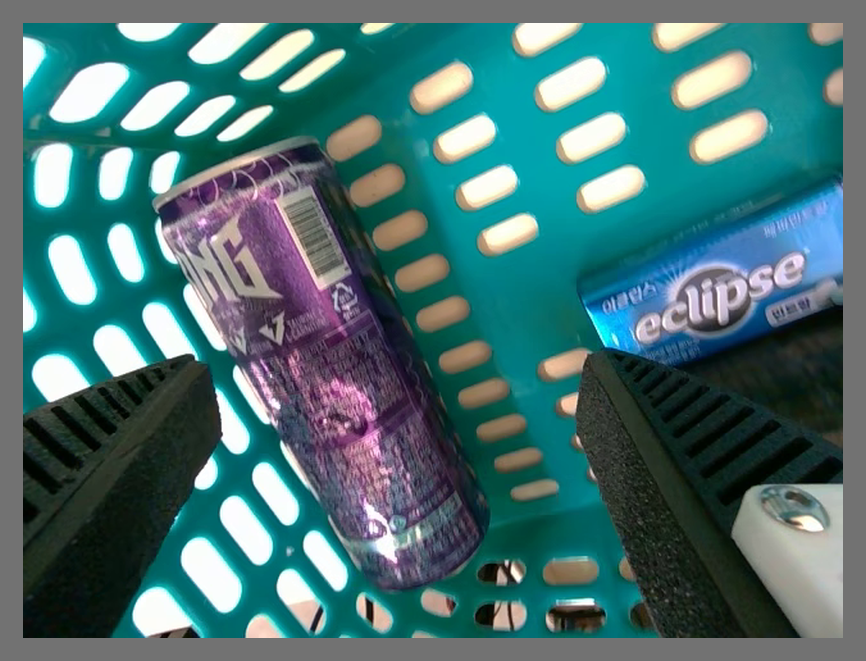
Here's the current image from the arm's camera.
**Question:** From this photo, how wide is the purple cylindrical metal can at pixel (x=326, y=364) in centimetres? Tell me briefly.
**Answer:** Around 5.2 cm across.

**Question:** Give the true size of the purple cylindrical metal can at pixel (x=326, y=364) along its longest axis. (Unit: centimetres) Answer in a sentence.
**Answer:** I'd say 14.8 cm.

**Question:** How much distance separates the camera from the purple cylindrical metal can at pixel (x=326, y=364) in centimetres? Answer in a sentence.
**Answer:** I'd estimate 14.7 cm.

